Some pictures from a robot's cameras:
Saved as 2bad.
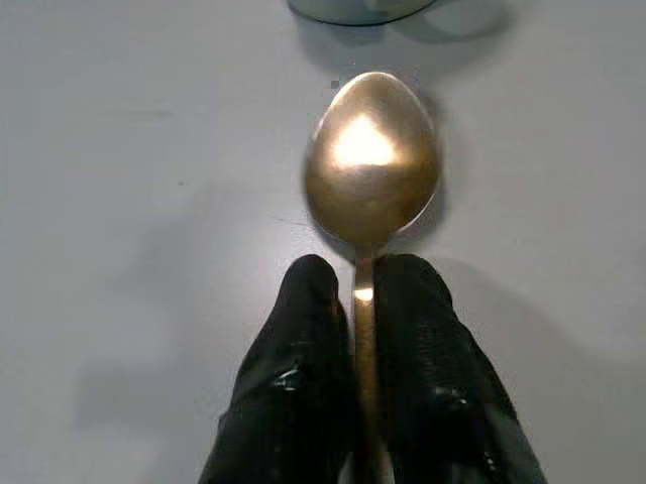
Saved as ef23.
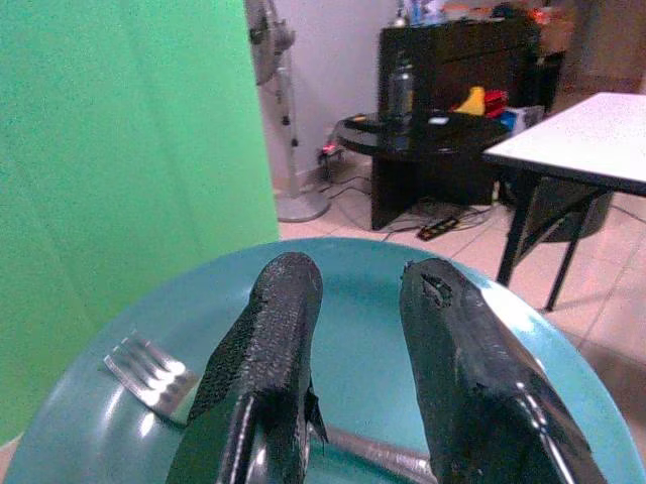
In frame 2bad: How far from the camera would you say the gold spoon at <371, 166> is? Roughly 0.111 m.
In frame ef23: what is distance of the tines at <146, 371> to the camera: Roughly 0.208 m.
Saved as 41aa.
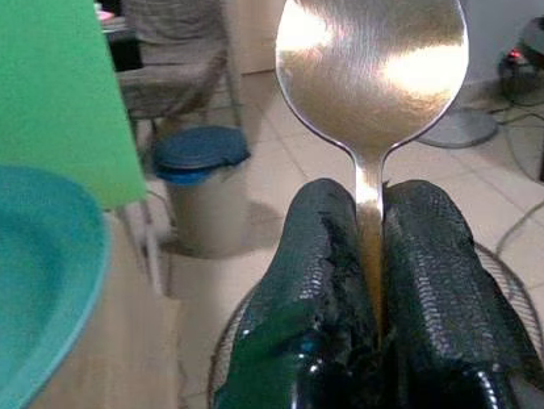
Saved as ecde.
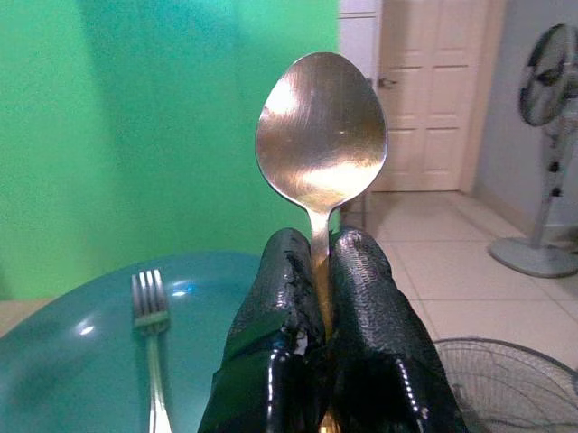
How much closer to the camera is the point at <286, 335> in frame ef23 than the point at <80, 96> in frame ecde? 0.275 m.
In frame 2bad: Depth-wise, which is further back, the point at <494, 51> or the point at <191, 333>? The point at <494, 51>.
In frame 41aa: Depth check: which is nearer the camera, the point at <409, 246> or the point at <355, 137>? The point at <409, 246>.
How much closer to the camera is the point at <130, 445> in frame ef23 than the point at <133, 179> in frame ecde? 0.187 m.
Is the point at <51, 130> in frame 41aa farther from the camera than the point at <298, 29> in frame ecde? Yep.
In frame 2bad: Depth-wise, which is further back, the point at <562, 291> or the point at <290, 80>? The point at <290, 80>.
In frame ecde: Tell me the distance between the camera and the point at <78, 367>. Roughly 0.244 m.
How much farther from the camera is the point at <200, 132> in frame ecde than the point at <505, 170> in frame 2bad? 0.228 m.
